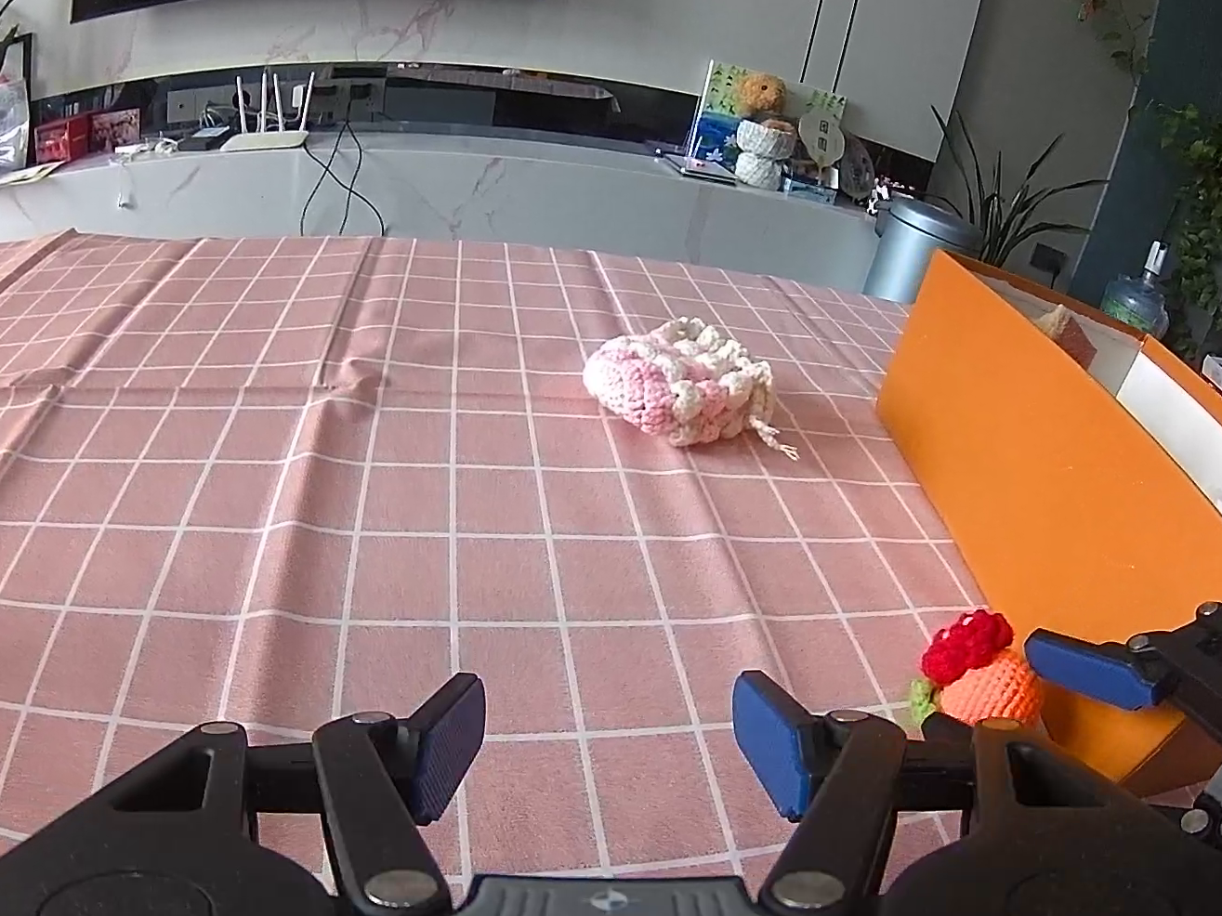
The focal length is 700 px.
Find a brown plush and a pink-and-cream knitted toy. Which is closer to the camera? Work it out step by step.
Brown plush: at (761, 92), depth ~ 143.8 cm
Pink-and-cream knitted toy: at (678, 381), depth ~ 33.8 cm
Comparison: 33.8 < 143.8
Answer: pink-and-cream knitted toy
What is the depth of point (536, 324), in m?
0.43
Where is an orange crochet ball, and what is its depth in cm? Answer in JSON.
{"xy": [1004, 687], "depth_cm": 20.0}
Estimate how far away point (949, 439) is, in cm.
34.0
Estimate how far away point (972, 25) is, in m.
1.40
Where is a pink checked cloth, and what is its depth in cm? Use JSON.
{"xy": [167, 486], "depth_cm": 26.1}
